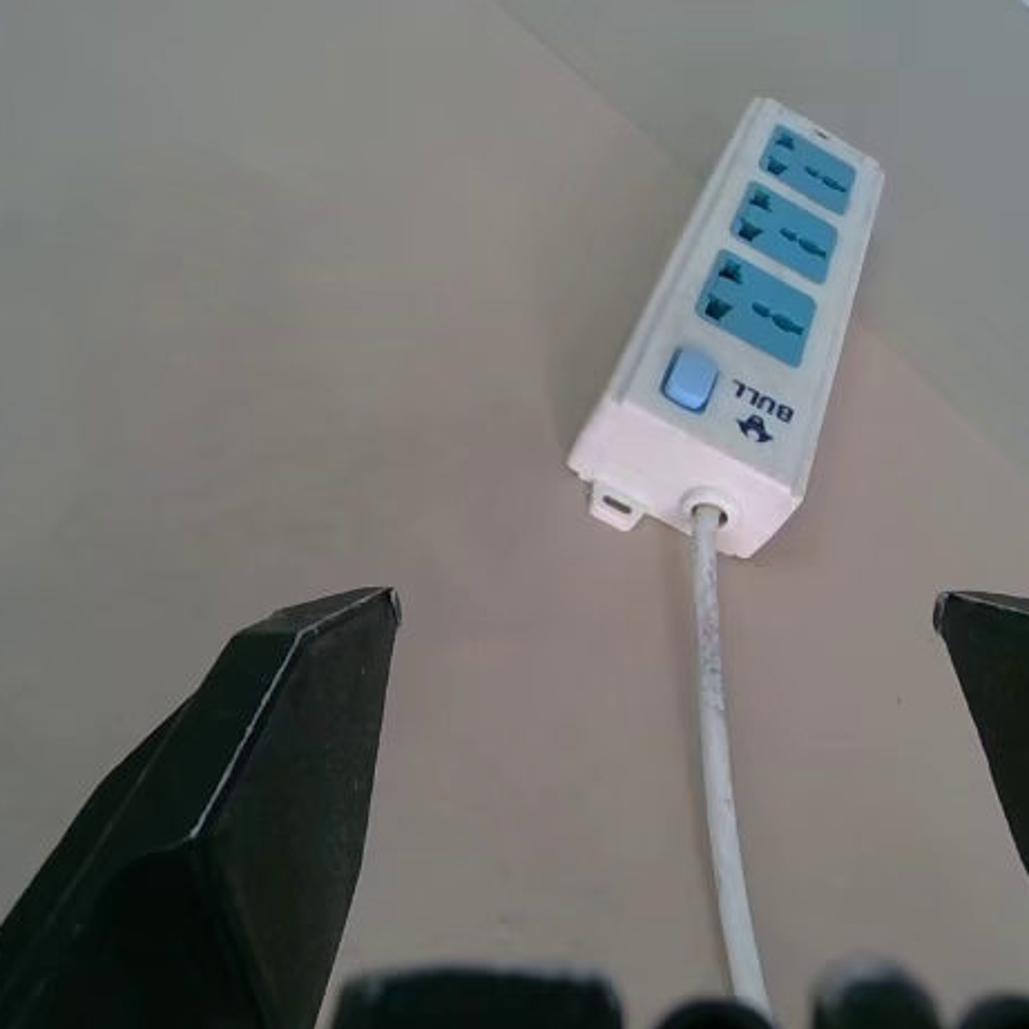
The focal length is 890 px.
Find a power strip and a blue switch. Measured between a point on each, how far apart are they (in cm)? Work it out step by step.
Power strip: pixel (708, 418), depth ≈ 22.8 cm
Blue switch: pixel (693, 373), depth ≈ 23.0 cm
Gap in the image plane ≈ 1.2 cm
Depth gap = 23.0 − 22.8 = 0.2 cm
Total distance = √(gap in the image plane² + depth gap²) = √(1.2² + 0.2²) = 1.2 cm
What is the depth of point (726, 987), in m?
0.197
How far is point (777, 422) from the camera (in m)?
0.238
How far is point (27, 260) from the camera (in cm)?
22.0
